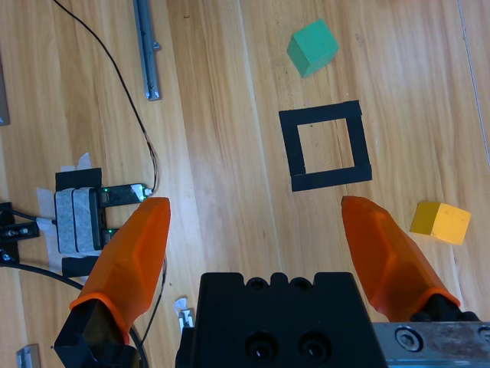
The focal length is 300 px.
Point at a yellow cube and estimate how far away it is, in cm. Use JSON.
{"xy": [440, 222], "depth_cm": 33.6}
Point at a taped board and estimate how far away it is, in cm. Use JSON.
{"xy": [93, 211], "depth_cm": 34.5}
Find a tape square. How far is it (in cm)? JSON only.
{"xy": [325, 146], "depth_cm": 37.5}
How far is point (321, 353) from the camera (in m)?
0.067
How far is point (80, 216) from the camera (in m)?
0.344
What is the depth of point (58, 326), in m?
0.357
